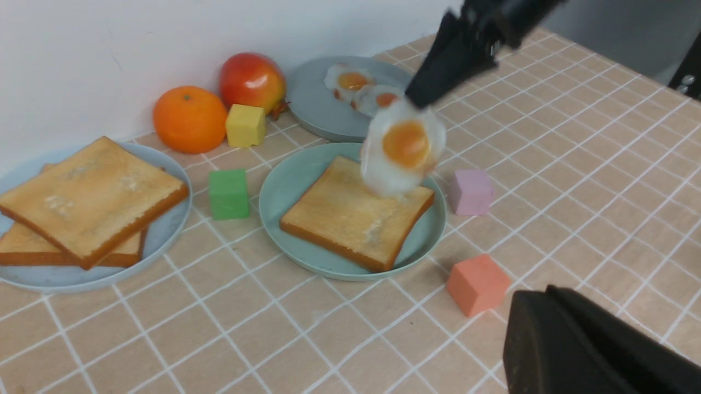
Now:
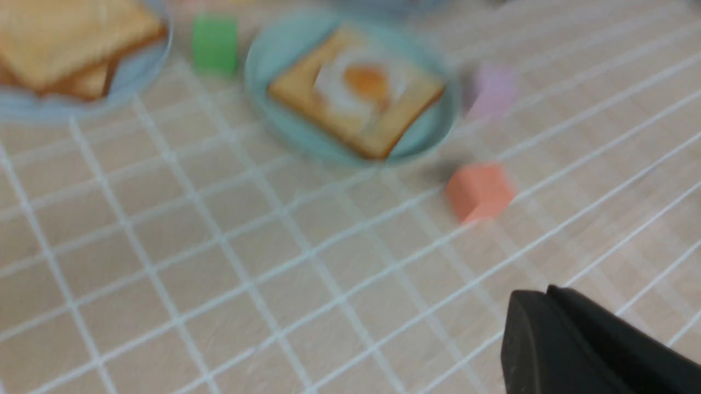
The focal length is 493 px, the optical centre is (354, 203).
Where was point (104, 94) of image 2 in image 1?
[139, 257]
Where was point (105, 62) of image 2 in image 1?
[138, 229]
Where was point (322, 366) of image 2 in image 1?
out of view
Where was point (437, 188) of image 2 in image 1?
[440, 287]
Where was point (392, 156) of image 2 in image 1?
[396, 265]
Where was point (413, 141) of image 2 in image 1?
[411, 250]
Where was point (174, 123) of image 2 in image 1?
[200, 270]
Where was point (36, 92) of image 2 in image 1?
[83, 268]
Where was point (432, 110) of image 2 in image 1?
[425, 218]
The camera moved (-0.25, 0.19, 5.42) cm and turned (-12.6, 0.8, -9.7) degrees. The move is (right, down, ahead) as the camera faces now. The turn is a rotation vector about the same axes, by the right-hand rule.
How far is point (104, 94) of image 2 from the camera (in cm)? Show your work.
Match in image 1: (139, 257)
Lens distortion: small
Without the rotation = (139, 257) rotated by (12.6, -0.8, 9.7) degrees = (132, 110)
Disparity in x = 132 - 104 = 28 px
Pixels from centre = 132 - 354 = -222 px
Depth = (focal length · move right - pixels from centre · move ahead) / disparity = (493 · (-0.25) - (-222) · 5.42) / 28 = (-123.25 - (-1203.24)) / 28 = 1079.99 / 28 = 38.6 cm
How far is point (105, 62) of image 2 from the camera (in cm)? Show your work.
Match in image 1: (138, 229)
Lens distortion: small
Without the rotation = (138, 229) rotated by (12.6, -0.8, 9.7) degrees = (133, 81)
Disparity in x = 133 - 105 = 28 px
Pixels from centre = 133 - 354 = -221 px
Depth = (focal length · move right - pixels from centre · move ahead) / disparity = (493 · (-0.25) - (-221) · 5.42) / 28 = (-123.25 - (-1197.82)) / 28 = 1074.57 / 28 = 38.4 cm
